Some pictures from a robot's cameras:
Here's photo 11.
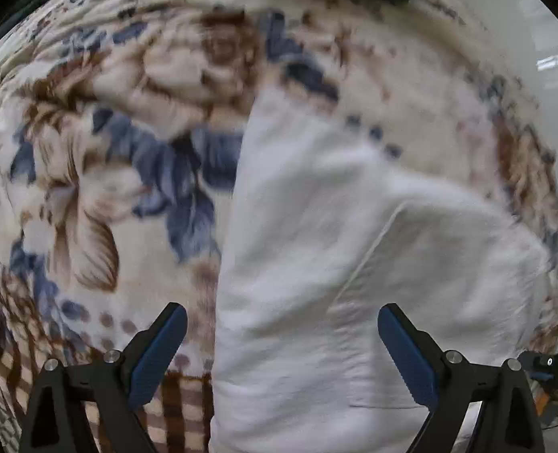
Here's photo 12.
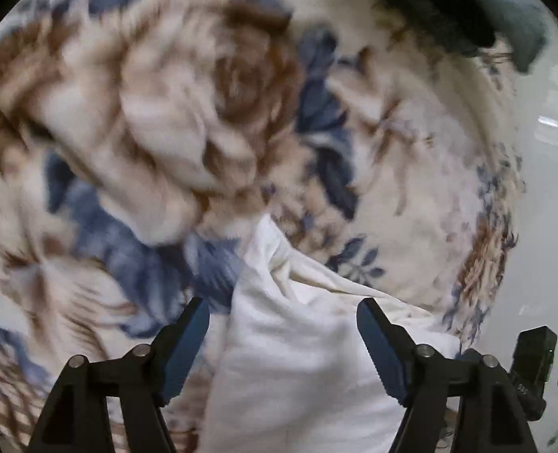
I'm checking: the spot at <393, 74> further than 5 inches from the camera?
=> Yes
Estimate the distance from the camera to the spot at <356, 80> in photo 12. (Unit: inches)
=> 6.4
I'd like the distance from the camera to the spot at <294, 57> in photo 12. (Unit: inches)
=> 5.7
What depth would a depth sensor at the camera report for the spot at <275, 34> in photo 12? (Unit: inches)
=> 5.4
